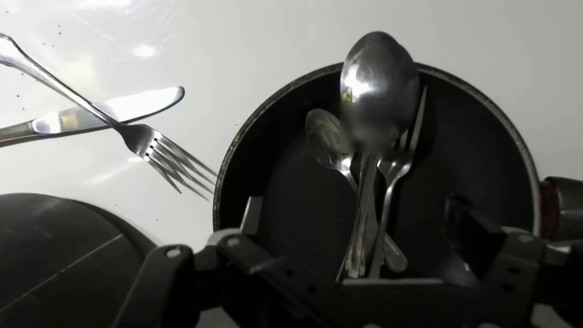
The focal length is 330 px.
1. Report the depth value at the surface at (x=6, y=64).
24.3 centimeters.
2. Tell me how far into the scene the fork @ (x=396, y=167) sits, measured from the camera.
22.6 centimeters.
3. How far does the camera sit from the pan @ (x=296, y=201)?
24.7 centimeters.
